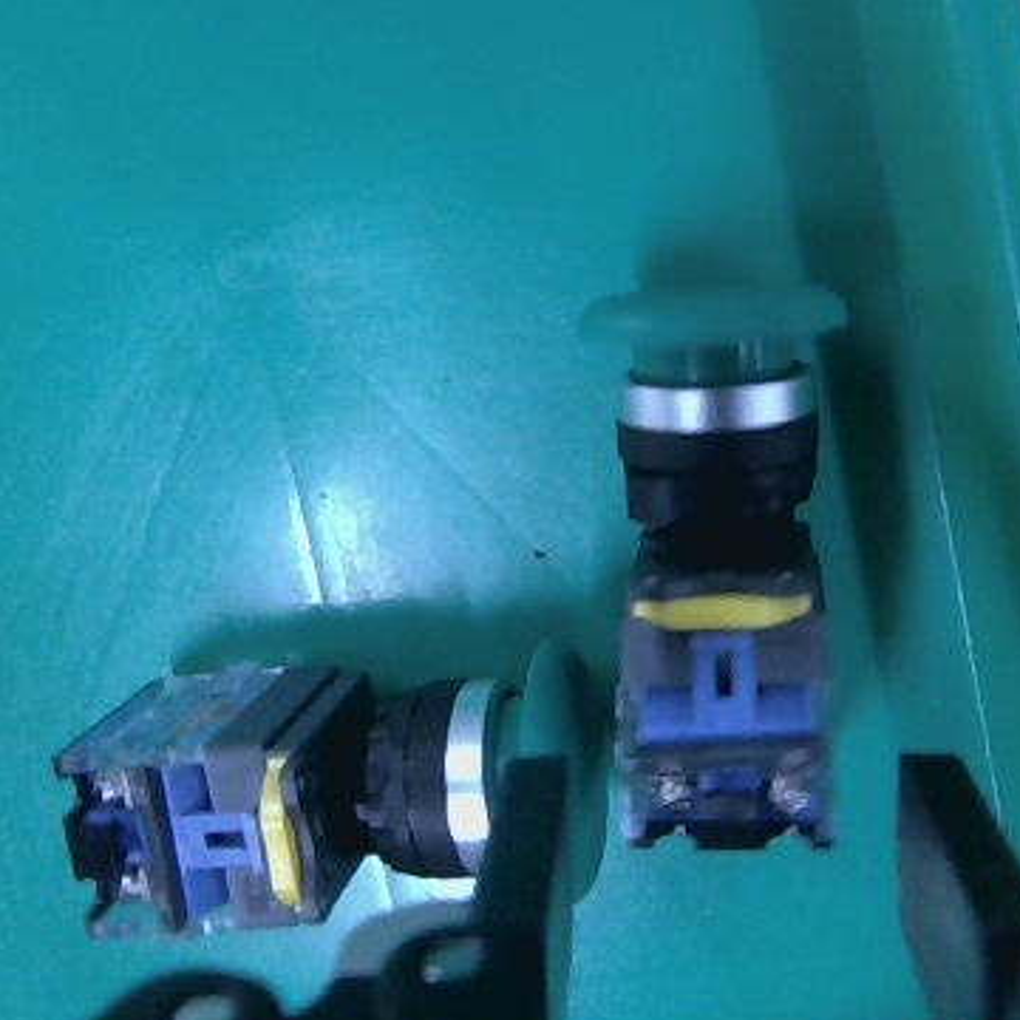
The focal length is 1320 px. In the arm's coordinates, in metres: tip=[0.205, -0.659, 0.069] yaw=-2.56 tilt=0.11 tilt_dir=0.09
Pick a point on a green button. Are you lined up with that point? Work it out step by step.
Green button: pixel (715, 590)
Where the gripper would land: (737, 765)
Gap right in the image ~ -0.002 m
Gap up in the image ~ 0.024 m
Image right, in the arm's axes = (cos(yaw), sin(yaw)) = (cos(-2.56), sin(-2.56)) = (-0.836, -0.549)
Image up, in the arm's axes = (-sin(yaw), cos(yaw)) = (0.549, -0.836)
Move = gap right * image right + gap up * image up = -0.002 * (-0.836, -0.549) + 0.024 * (0.549, -0.836) = (0.015, -0.019) m
Goal = tip + move = (0.205, -0.659) + (0.015, -0.019) = (0.220, -0.678) m
Length of the move = sqrt(0.015**2 + (-0.019)**2) = 0.024 m
Lined up (within 0.02 m)? 0.024 >= 0.02, so no
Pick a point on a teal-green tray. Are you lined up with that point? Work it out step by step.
Teal-green tray: pixel (148, 18)
Where the gripper would land: (737, 765)
Gap right in the image ~ -0.096 m
Gap up in the image ~ 0.112 m
Image right, in the arm's axes = (cos(yaw), sin(yaw)) = (cos(-2.56), sin(-2.56)) = (-0.836, -0.549)
Image up, in the arm's axes = (-sin(yaw), cos(yaw)) = (0.549, -0.836)
Move = gap right * image right + gap up * image up = -0.096 * (-0.836, -0.549) + 0.112 * (0.549, -0.836) = (0.142, -0.041) m
Goal = tip + move = (0.205, -0.659) + (0.142, -0.041) = (0.347, -0.700) m
Length of the move = sqrt(0.142**2 + (-0.041)**2) = 0.148 m
Lined up (within 0.02 m)? 0.148 >= 0.02, so no
